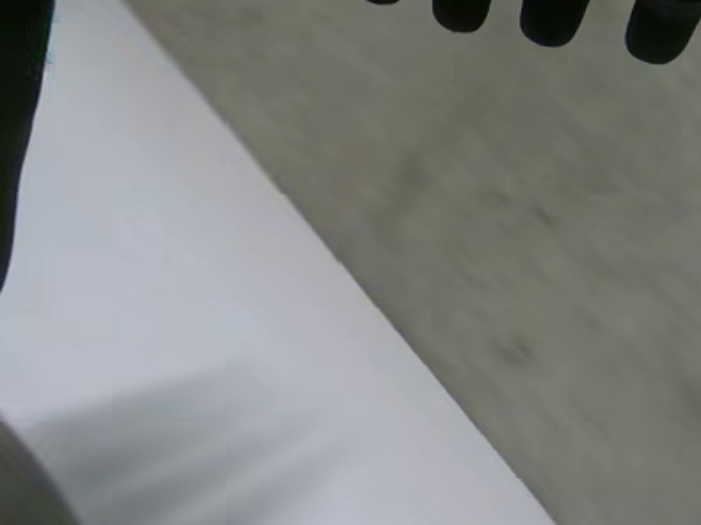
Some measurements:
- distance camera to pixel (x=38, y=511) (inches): 10
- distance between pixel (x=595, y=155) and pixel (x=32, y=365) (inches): 18
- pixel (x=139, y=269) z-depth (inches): 16
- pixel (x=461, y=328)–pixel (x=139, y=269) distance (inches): 13
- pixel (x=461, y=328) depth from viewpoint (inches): 25
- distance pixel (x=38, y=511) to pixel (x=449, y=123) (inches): 19
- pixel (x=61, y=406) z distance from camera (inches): 12
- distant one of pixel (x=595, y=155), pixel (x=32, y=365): pixel (x=595, y=155)
